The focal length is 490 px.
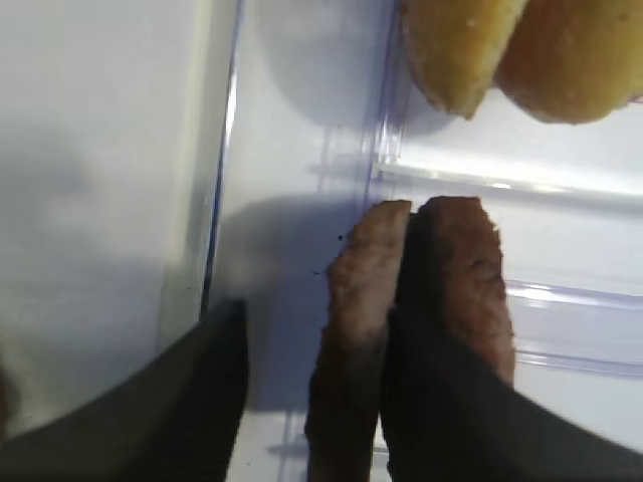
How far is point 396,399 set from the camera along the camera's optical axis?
0.109 meters

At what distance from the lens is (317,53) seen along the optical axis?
19.0cm

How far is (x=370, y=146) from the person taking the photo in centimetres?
19.4

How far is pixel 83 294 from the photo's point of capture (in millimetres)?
195

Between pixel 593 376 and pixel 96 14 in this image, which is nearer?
pixel 96 14

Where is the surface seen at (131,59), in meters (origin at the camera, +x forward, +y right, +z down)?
(0.187, -0.073, -0.063)

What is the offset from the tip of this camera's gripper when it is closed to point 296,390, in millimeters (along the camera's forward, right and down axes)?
(81, -11, 43)

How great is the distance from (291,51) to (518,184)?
0.340ft

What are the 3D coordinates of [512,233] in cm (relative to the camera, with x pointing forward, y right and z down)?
(19.9, 7.6, 0.3)

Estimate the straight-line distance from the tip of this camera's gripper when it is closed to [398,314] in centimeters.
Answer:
2.2

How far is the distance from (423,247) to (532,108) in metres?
0.054

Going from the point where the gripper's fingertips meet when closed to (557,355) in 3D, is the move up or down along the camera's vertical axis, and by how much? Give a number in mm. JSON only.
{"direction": "down", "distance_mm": 29}

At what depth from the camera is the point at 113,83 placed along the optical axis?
18.7 cm

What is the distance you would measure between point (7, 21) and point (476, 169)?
0.187m

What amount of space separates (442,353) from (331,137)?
0.119 m

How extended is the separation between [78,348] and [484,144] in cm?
18.0

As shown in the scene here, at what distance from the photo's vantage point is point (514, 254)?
0.656 feet

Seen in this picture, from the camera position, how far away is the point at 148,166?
191 millimetres

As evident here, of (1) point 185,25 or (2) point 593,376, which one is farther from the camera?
(2) point 593,376

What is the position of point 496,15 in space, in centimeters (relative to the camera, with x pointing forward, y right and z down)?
(10.3, 3.6, -4.4)

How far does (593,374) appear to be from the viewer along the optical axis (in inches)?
8.11

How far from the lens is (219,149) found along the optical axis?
19.1 centimetres

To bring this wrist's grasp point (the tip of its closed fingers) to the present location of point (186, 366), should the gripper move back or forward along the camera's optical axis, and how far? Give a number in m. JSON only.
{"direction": "back", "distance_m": 0.038}

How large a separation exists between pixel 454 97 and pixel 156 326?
14.3cm
